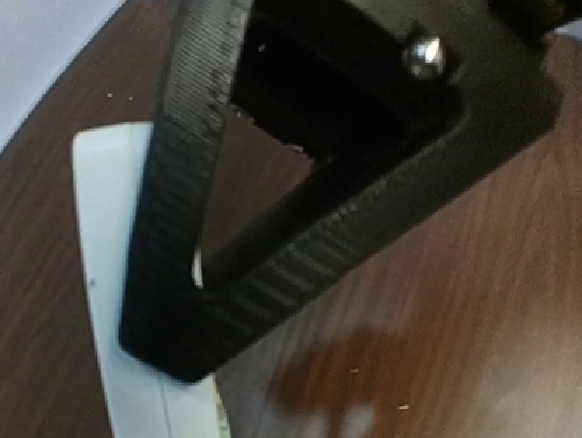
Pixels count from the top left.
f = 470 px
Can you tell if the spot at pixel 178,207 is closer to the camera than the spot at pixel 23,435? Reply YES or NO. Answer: YES
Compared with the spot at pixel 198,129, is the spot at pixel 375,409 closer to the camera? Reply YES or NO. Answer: NO
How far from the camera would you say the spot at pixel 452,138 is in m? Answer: 0.067 meters
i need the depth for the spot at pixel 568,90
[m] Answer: 0.411 meters
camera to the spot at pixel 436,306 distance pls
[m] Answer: 0.323 meters
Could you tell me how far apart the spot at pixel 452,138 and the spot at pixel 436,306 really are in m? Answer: 0.278 meters
